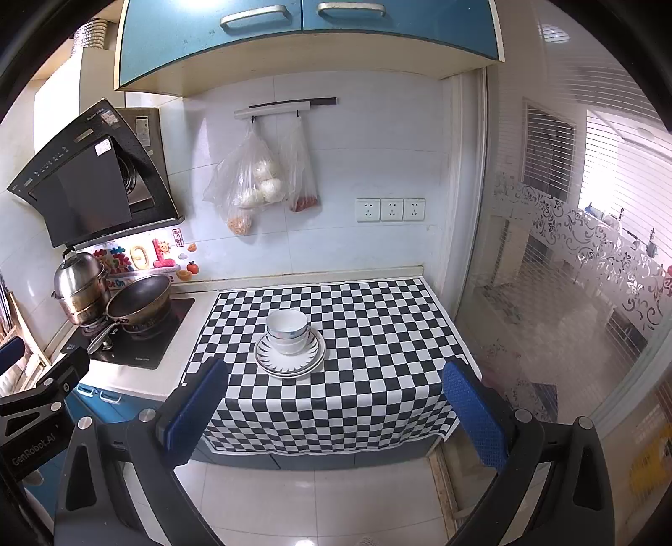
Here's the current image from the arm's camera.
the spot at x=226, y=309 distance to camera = 949 mm
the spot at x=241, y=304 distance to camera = 980 mm
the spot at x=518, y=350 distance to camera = 592 mm
